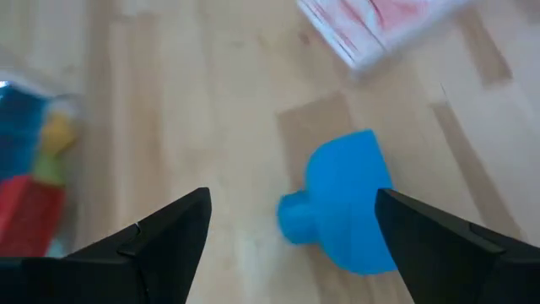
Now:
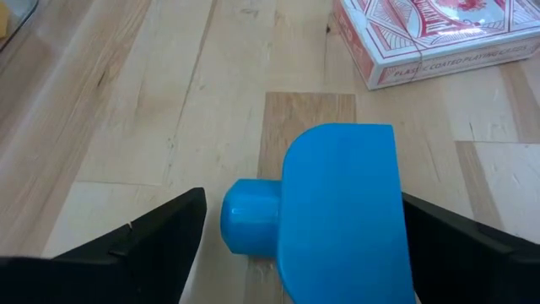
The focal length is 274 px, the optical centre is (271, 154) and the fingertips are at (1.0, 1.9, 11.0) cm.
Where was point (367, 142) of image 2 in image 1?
[359, 151]
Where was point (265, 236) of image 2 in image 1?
[310, 229]
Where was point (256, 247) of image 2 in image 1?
[307, 239]
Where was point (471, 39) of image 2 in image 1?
[421, 19]
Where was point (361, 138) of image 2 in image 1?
[354, 150]
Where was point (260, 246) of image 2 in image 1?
[309, 238]
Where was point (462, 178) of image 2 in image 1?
[444, 138]
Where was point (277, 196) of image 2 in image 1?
[310, 203]
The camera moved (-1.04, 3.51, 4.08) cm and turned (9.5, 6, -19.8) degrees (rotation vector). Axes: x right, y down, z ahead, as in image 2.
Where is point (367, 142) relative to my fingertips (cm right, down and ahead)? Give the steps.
Match in image 1: (359, 151)
Lens distortion: small
Without the rotation = (359, 151) rotated by (-9.5, -6, 19.8) degrees = (318, 220)
Disparity in y = 220 − 142 = 78 px
Pixels from centre = 220 − 154 = 66 px
Depth = (focal length × move down − pixels from centre × move ahead) / disparity = (274 × 3.51 − 66 × 4.08) / 78 = (961.74 − 269.28) / 78 = 692.46 / 78 = 8.9 cm
Right of the camera = (x − centre x) × depth / focal length = (367 − 271) × 8.9 / 274 = 3.1 cm
Down from the camera = (y − centre y) × depth / focal length = (142 − 154) × 8.9 / 274 = -0.4 cm
Offset = (right, down, depth) − fingertips = (3.1, -0.4, 8.9) − (1.0, 1.9, 11.0) = (2.1, -2.3, -2.1) cm
Between the fingers? no
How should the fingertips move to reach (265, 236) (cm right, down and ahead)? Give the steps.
Match in image 1: (310, 229)
Lens distortion: small
Without the rotation = (310, 229) rotated by (-9.5, -6, 19.8) degrees = (246, 284)
Disparity in y = 284 − 236 = 48 px
Pixels from centre = 284 − 154 = 130 px
Depth = (focal length × move down − pixels from centre × move ahead) / disparity = (274 × 3.51 − 130 × 4.08) / 48 = (961.74 − 530.4) / 48 = 431.34 / 48 = 9.0 cm
Right of the camera = (x − centre x) × depth / focal length = (265 − 271) × 9.0 / 274 = -0.2 cm
Down from the camera = (y − centre y) × depth / focal length = (236 − 154) × 9.0 / 274 = 2.7 cm
Offset = (right, down, depth) − fingertips = (-0.2, 2.7, 9.0) − (1.0, 1.9, 11.0) = (-1.2, 0.8, -2.0) cm
Between the fingers? yes
